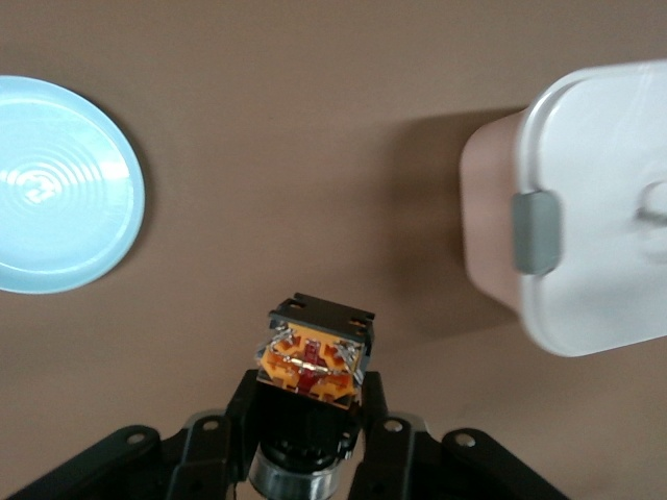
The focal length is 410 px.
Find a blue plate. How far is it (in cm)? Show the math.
Pixel: (51, 198)
Edge pixels: (72, 92), (72, 289)
Apparent size = 289 − 92 = 197 px
Real size ≈ 17.5 cm
Distance = focal length × real size ÷ apparent size = 410 × 17.5 ÷ 197 = 36.4 cm
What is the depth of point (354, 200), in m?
0.43
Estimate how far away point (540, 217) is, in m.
0.31
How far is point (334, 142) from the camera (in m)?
0.42
